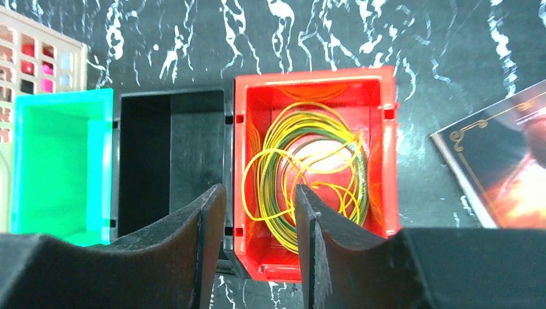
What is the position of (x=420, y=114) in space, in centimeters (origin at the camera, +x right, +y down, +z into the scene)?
(13.9, -4.0, 26.3)

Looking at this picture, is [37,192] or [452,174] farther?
[37,192]

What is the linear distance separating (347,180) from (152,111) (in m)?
0.21

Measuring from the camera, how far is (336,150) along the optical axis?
0.876ft

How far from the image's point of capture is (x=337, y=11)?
11.24 inches

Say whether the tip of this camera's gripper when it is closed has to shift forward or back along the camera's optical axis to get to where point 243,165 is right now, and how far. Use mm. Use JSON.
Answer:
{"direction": "forward", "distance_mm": 70}

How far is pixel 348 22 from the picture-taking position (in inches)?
11.12

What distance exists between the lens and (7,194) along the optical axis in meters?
0.28

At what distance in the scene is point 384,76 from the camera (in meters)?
0.20

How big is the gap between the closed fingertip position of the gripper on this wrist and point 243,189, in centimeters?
7.0

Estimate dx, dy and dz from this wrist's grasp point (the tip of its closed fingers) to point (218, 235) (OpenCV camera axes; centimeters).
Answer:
(-1.7, 1.8, -2.3)

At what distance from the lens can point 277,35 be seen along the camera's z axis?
11.84 inches

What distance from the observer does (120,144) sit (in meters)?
0.25

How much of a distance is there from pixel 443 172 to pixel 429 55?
0.367 ft

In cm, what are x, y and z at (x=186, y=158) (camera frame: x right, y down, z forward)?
(-9.9, 0.1, 31.8)

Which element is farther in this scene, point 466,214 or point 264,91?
point 466,214

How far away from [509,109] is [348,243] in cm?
25.3

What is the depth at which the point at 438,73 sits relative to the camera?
0.26 m

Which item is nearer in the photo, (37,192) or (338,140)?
(338,140)

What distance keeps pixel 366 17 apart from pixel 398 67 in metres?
0.06

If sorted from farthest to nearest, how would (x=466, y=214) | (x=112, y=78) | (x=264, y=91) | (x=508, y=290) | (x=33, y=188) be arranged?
(x=112, y=78) > (x=33, y=188) > (x=466, y=214) > (x=264, y=91) > (x=508, y=290)

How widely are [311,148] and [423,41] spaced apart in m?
0.15

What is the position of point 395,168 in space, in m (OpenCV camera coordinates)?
(0.085, 0.008, 0.195)

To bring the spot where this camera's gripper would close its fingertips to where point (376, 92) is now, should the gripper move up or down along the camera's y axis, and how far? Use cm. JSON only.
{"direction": "up", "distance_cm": 6.7}

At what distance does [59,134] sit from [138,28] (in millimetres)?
158

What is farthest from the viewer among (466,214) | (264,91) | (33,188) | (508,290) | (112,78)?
(112,78)

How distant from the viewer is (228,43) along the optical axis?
31.5cm
